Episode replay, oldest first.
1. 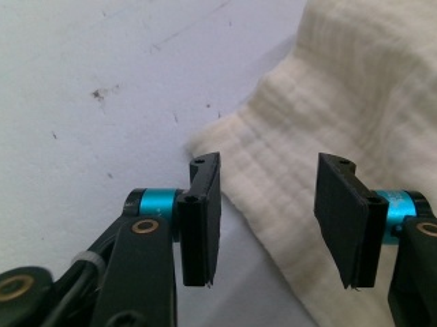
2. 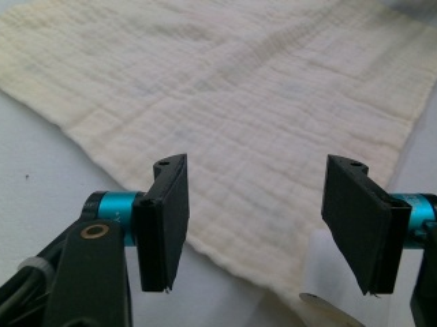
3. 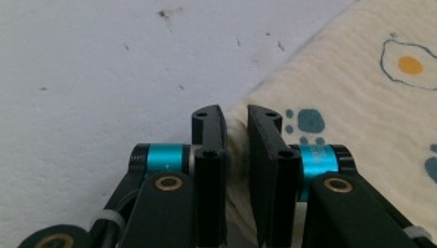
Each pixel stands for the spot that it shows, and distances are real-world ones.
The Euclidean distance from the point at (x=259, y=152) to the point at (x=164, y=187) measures 3cm.
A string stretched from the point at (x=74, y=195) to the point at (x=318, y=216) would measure 8cm.
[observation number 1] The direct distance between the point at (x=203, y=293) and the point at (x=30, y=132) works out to 10cm.
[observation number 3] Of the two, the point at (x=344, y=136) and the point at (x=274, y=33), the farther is the point at (x=274, y=33).
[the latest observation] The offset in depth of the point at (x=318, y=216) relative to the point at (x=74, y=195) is -4cm.
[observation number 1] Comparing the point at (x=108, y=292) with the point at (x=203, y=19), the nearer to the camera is the point at (x=108, y=292).
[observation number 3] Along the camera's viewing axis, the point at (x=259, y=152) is 9cm out.
